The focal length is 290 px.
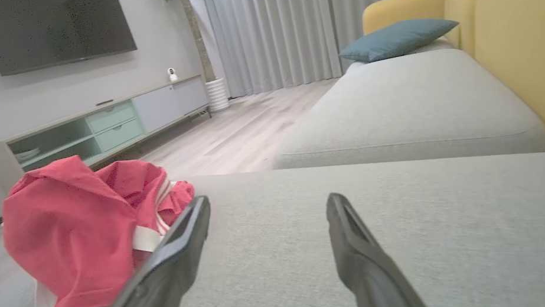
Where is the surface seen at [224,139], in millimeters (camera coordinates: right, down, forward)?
(-387, -105, 2320)

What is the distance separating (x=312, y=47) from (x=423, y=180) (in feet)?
12.06

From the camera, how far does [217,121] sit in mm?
3097

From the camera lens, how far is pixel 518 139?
0.52m

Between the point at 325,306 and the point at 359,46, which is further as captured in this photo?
the point at 359,46

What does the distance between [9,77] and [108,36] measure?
2.949ft

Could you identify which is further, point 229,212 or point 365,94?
point 365,94

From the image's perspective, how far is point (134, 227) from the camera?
30.6 cm

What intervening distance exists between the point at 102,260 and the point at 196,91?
307.2cm

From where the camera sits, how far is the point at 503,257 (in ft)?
0.70

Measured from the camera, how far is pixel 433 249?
238 mm

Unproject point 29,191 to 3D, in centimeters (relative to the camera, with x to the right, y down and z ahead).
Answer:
(-24.5, 3.7, 27.9)

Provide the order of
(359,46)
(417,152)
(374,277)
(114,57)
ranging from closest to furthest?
(374,277) → (417,152) → (359,46) → (114,57)

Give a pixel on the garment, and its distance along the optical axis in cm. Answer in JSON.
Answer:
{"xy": [75, 234], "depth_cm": 28.8}

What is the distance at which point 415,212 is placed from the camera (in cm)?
29.0

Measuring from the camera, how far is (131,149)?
2.86m

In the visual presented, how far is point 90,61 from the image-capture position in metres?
2.53

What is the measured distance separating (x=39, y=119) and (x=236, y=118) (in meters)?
1.65
